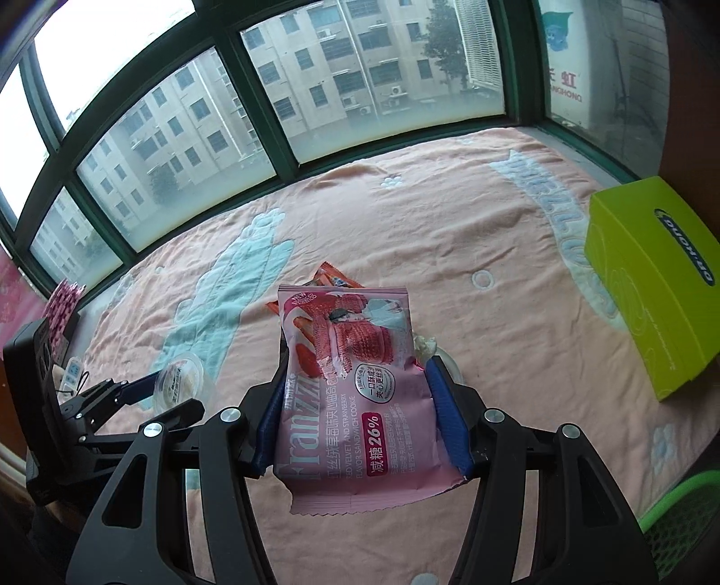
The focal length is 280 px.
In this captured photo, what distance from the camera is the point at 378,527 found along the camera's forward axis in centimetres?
16.1

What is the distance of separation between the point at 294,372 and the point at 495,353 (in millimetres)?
201

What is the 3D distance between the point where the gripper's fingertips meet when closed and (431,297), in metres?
0.181

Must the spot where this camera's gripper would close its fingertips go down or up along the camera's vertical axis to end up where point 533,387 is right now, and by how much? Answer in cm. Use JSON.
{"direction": "down", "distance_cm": 4.7}

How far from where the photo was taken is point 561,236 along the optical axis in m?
0.286

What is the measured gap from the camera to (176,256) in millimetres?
565

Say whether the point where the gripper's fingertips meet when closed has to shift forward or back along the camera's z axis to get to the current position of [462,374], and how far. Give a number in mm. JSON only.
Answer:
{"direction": "forward", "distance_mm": 98}

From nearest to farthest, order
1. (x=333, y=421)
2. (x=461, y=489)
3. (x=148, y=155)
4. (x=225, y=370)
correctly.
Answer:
(x=333, y=421) → (x=461, y=489) → (x=225, y=370) → (x=148, y=155)

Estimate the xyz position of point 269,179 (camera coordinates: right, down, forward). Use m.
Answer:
(-0.230, -0.278, 0.624)

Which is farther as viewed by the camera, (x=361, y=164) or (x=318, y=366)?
(x=361, y=164)

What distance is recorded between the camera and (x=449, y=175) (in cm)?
43.6

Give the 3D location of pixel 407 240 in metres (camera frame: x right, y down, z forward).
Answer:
(0.061, -0.067, 0.360)

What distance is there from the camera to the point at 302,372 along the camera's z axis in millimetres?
96

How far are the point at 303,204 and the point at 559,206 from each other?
44.9cm

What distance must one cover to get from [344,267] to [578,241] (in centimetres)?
31.4

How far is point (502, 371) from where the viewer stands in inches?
8.55

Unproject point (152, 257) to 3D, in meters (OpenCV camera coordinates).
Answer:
(-0.599, -0.097, 0.625)

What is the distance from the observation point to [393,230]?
38.2 cm

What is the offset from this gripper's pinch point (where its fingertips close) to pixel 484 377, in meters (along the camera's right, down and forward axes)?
(0.107, 0.039, 0.090)

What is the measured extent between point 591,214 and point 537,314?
0.129 meters

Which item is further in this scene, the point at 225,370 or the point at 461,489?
the point at 225,370

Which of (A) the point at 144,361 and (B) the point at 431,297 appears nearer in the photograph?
(B) the point at 431,297

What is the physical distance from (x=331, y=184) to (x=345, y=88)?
0.772 ft

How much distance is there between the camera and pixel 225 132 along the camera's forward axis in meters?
0.514

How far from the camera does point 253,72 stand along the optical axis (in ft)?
1.348

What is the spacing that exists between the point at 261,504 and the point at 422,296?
274mm

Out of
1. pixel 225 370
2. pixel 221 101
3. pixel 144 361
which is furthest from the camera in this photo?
pixel 221 101
